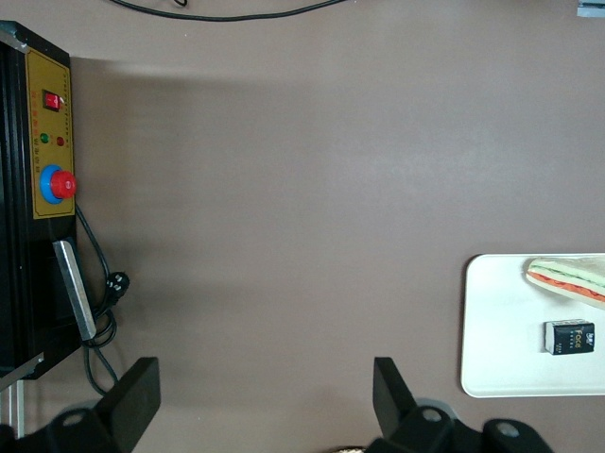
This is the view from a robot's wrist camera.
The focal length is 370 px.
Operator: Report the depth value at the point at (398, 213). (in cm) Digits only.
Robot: 60.2
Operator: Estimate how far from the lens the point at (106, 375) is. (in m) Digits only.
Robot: 0.611
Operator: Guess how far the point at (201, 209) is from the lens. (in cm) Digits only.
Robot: 58.5
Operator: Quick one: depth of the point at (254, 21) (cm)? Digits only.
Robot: 55.8
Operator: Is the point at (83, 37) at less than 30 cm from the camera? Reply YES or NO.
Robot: NO
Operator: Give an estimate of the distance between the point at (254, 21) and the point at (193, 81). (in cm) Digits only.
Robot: 13.2
